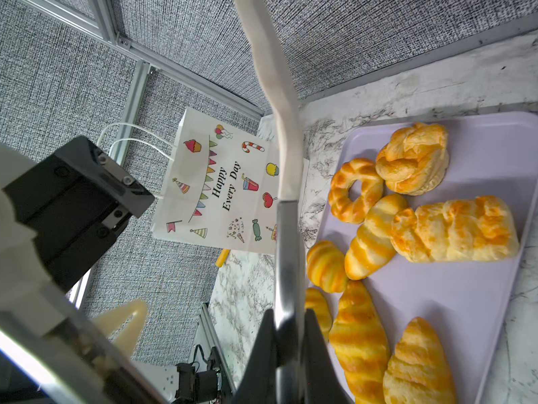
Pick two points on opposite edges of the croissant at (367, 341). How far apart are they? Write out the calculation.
Real size ≈ 6.8 cm
Opposite edges: (336, 354), (385, 334)
Apparent size = √((385 - 336)² + (354 - 334)²) = 53 px
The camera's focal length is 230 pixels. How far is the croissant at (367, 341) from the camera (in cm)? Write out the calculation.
Distance from the camera = focal length × real size / apparent size = 230 × 6.8 / 53 = 29.5 cm
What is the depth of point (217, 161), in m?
0.410
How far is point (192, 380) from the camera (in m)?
0.559
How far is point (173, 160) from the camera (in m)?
0.368
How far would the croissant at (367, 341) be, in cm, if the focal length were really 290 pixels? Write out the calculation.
Distance from the camera = focal length × real size / apparent size = 290 × 6.8 / 53 = 37.2 cm
